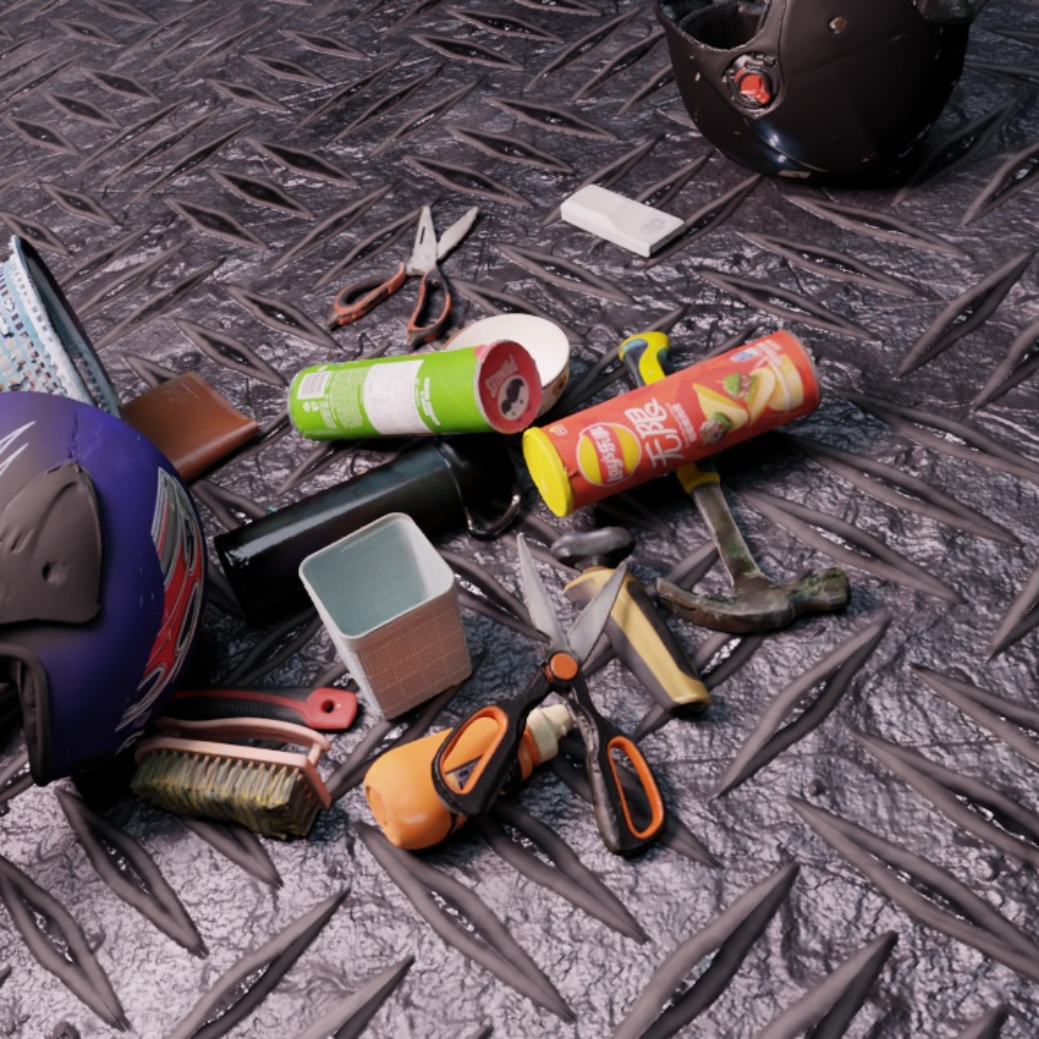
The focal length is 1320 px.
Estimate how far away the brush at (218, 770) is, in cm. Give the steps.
Opposite edges: (134, 758), (330, 791)
Physical size parallel to the image plane ≈ 14.0 cm
Apparent size = √((330 - 134)² + (791 - 758)²) = 199 px
Distance = focal length · physical size / apparent size = 1320 · 14.0 / 199 = 92.9 cm
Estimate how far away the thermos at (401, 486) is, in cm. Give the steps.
Opposite edges: (229, 584), (512, 456)
Physical size parallel to the image plane ≈ 24.7 cm
Apparent size = √((512 - 229)² + (584 - 456)²) = 311 px
Distance = focal length · physical size / apparent size = 1320 · 24.7 / 311 = 104.8 cm
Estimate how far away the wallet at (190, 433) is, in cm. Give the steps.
Opposite edges: (155, 386), (224, 458)
Physical size parallel to the image plane ≈ 9.2 cm
Apparent size = √((224 - 155)² + (458 - 386)²) = 100 px
Distance = focal length · physical size / apparent size = 1320 · 9.2 / 100 = 121.4 cm
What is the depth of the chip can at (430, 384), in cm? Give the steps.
Opposite edges: (288, 397), (542, 386)
Physical size parallel to the image plane ≈ 20.8 cm
Apparent size = √((542 - 288)² + (397 - 386)²) = 254 px
Distance = focal length · physical size / apparent size = 1320 · 20.8 / 254 = 108.1 cm
